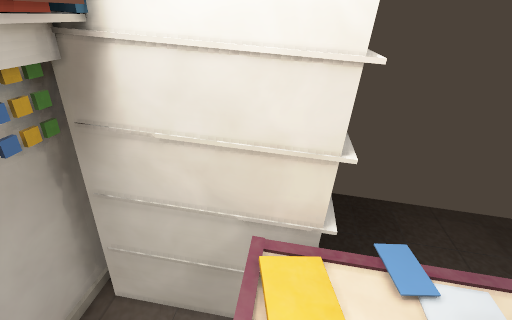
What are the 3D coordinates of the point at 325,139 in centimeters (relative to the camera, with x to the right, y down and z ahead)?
(28.6, -8.4, 111.8)

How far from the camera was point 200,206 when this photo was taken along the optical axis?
138.5cm

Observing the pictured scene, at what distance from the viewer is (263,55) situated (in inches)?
39.42

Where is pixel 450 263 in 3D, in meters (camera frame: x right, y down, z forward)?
(1.675, 0.892, 2.340)

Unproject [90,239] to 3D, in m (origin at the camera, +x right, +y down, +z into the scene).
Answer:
(-1.074, 0.516, 1.762)

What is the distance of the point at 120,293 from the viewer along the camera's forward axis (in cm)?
185.2

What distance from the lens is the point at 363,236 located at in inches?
100.60

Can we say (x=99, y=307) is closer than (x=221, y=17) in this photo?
No

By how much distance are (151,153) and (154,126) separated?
0.14 meters

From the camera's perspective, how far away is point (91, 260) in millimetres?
1801

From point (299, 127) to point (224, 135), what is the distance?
0.32m

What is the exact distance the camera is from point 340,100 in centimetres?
103.6

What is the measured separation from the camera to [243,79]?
3.455ft

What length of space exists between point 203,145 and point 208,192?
254 mm

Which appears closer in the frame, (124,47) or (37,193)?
(124,47)

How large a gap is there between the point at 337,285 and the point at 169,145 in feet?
3.05

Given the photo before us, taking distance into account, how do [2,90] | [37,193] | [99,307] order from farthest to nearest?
[99,307] > [37,193] > [2,90]

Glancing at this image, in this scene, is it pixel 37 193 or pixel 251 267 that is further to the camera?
pixel 37 193

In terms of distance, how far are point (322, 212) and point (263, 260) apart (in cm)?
37.8

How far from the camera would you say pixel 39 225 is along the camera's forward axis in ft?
4.48

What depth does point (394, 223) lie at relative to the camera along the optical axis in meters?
2.75

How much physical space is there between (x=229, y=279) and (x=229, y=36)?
132.1 cm

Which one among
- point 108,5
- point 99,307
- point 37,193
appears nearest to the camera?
point 108,5
